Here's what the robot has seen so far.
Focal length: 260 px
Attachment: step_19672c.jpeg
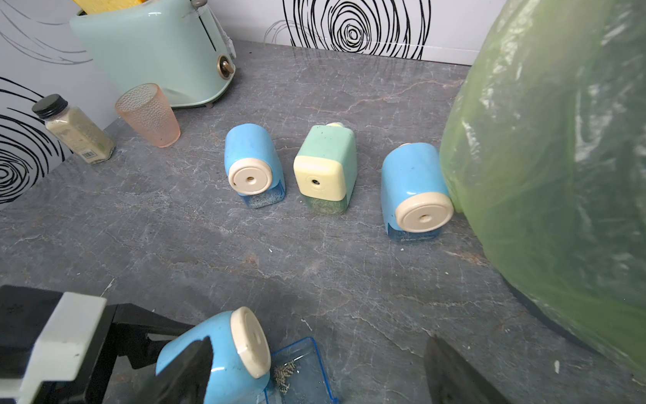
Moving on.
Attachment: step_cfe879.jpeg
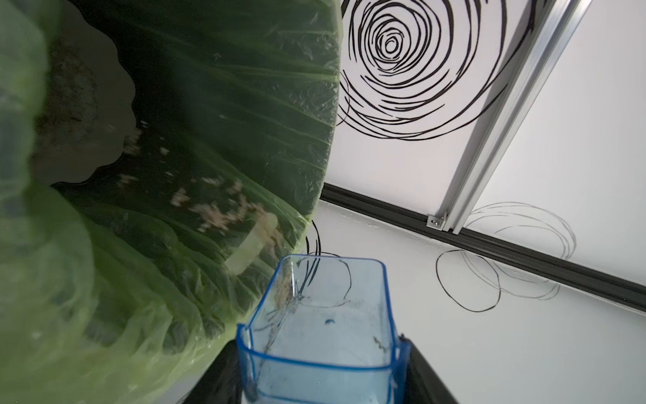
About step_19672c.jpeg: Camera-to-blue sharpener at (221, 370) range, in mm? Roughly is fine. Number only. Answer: 170
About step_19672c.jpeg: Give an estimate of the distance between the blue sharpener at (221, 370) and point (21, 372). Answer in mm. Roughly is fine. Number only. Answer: 96
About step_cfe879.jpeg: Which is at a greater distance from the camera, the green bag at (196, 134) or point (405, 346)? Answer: green bag at (196, 134)
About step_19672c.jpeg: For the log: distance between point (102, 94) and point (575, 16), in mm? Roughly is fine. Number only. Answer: 769
